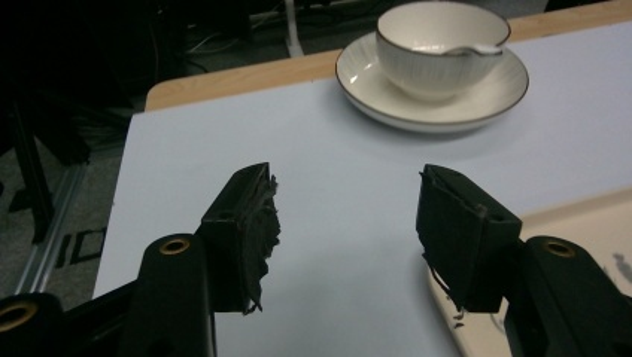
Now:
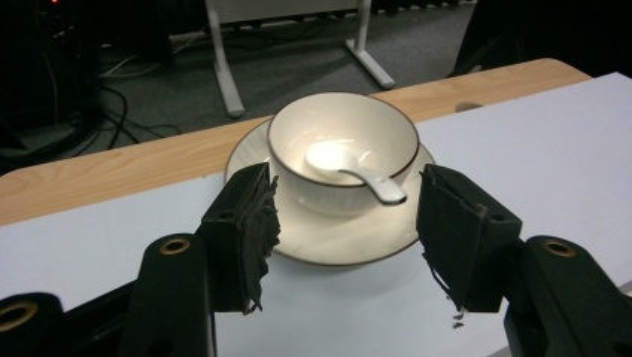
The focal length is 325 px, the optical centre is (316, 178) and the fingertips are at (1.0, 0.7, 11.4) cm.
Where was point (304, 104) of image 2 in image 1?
[403, 13]
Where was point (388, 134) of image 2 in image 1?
[479, 33]
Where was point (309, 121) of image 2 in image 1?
[407, 27]
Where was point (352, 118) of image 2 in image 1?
[445, 22]
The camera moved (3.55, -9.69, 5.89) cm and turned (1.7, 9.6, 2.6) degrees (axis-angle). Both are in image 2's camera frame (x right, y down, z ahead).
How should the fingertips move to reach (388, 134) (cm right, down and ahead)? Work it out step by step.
Match in image 1: (479, 33)
Lens distortion: small
Without the rotation = (479, 33) rotated by (-1.7, -9.6, -2.6) degrees = (408, 48)
Parallax in y = 48 - 134 = -86 px
Pixels from centre = 48 - 178 = -130 px
Depth = (focal length * move down - pixels from centre * move ahead) / parallax = (325 * (-9.69) - (-130) * 5.89) / (-86) = (-3149.25 - (-765.7)) / (-86) = -2383.55 / (-86) = 27.7 cm
Right of the camera = (x - centre x) * depth / focal length = (388 - 316) * 27.7 / 325 = 6.1 cm
Down from the camera = (y - centre y) * depth / focal length = (134 - 178) * 27.7 / 325 = -3.8 cm
Offset = (right, down, depth) - fingertips = (6.1, -3.8, 27.7) - (1.0, 0.7, 11.4) = (5.1, -4.5, 16.3) cm
Would the fingertips close on that exact spot? no
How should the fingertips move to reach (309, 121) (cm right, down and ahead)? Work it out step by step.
Match in image 1: (407, 27)
Lens distortion: small
Without the rotation = (407, 27) rotated by (-1.7, -9.6, -2.6) degrees = (343, 40)
Parallax in y = 40 - 121 = -81 px
Pixels from centre = 40 - 178 = -138 px
Depth = (focal length * move down - pixels from centre * move ahead) / parallax = (325 * (-9.69) - (-138) * 5.89) / (-81) = (-3149.25 - (-812.82)) / (-81) = -2336.43 / (-81) = 28.8 cm
Right of the camera = (x - centre x) * depth / focal length = (309 - 316) * 28.8 / 325 = -0.6 cm
Down from the camera = (y - centre y) * depth / focal length = (121 - 178) * 28.8 / 325 = -5.1 cm
Offset = (right, down, depth) - fingertips = (-0.6, -5.1, 28.8) - (1.0, 0.7, 11.4) = (-1.6, -5.8, 17.4) cm
Would the fingertips close on that exact spot? no
